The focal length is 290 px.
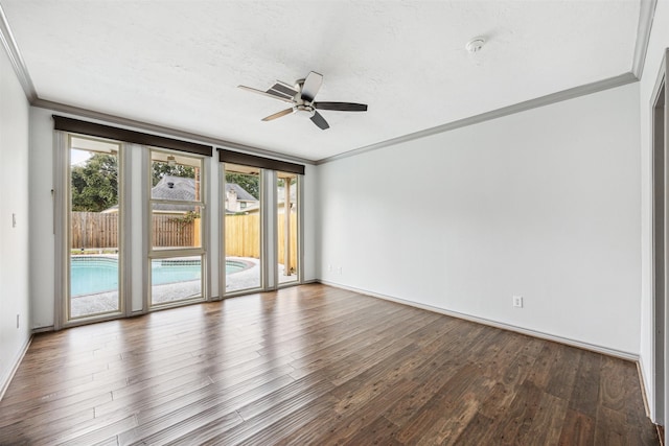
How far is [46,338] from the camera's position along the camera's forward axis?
305 centimetres

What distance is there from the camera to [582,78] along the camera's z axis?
265cm

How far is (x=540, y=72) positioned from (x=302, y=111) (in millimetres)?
2175

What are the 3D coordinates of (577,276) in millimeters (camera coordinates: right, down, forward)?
(2409, 528, 2848)

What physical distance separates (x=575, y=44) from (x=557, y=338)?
2713 mm

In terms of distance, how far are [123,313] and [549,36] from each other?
17.3 ft

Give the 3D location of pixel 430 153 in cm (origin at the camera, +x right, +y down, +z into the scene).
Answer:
(136, -100, 409)

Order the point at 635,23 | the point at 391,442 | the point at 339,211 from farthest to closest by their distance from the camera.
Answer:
the point at 339,211 > the point at 635,23 > the point at 391,442

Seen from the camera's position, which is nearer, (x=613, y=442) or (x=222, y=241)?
(x=613, y=442)

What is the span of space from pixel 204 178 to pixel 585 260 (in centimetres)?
490

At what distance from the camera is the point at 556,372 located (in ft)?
7.79

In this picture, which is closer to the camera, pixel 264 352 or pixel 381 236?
pixel 264 352

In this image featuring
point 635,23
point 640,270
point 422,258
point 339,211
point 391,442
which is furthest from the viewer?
point 339,211

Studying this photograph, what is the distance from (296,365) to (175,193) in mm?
3166

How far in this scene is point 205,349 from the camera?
281 cm

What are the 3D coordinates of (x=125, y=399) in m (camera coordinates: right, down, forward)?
(-1.45, 1.23, 2.00)

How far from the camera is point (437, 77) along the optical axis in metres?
2.67

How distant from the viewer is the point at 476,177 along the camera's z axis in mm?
3602

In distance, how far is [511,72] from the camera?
2.57 metres

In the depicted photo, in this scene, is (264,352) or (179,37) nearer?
(179,37)

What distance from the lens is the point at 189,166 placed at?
14.6 ft

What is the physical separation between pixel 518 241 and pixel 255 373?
9.97ft

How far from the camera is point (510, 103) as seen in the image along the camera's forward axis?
3205mm
